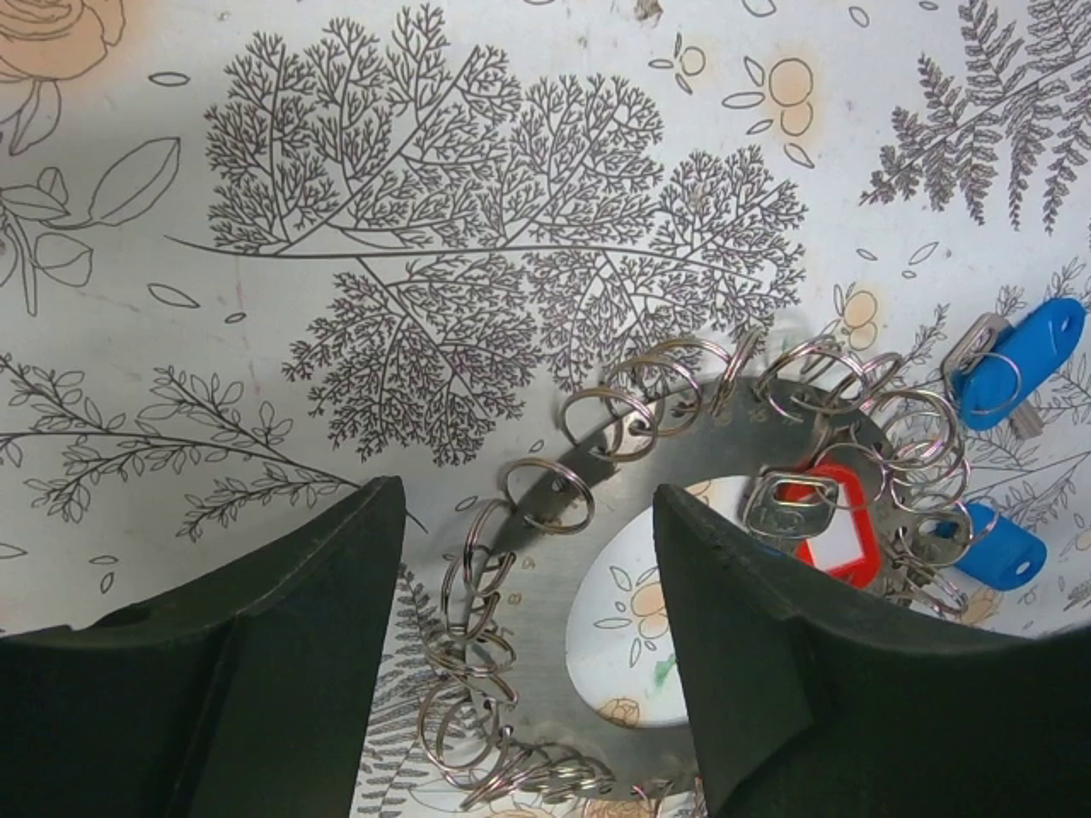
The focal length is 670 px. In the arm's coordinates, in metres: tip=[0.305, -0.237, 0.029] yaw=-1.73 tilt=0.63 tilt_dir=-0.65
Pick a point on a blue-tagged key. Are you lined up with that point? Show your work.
Blue-tagged key: pixel (1040, 345)
Spot straight below the gripper: (512, 477)
Offset right in the picture ≈ 0.155 m
Offset up in the picture ≈ 0.024 m
Picture right, in the arm's axes = (cos(yaw), sin(yaw)) = (cos(-1.73), sin(-1.73)) = (-0.159, -0.987)
Picture up, in the arm's axes = (-sin(yaw), cos(yaw)) = (0.987, -0.159)
Move = offset right * picture right + offset up * picture up = 0.155 * (-0.159, -0.987) + 0.024 * (0.987, -0.159) = (-0.001, -0.157) m
Target = tip + move = (0.305, -0.237) + (-0.001, -0.157) = (0.304, -0.394) m
Distance to move = sqrt((-0.001)^2 + (-0.157)^2) = 0.157 m
Lined up (within 0.02 m)? 0.157 >= 0.02, so no
